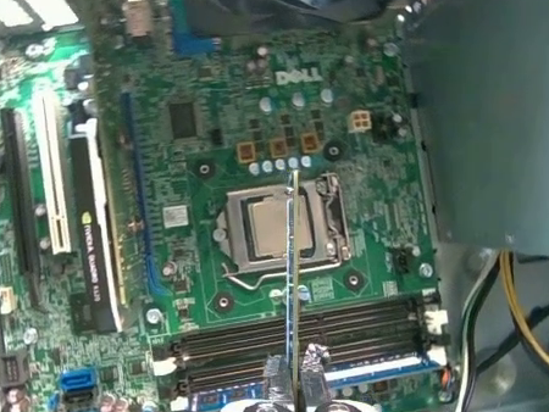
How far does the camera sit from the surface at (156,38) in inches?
10.6 inches
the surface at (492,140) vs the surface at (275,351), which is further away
the surface at (275,351)
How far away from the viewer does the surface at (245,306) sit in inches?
10.8 inches
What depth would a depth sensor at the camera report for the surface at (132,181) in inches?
9.6 inches
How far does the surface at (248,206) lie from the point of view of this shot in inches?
10.6 inches
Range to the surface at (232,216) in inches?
10.6 inches
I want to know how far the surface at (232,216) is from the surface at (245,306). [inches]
2.0 inches
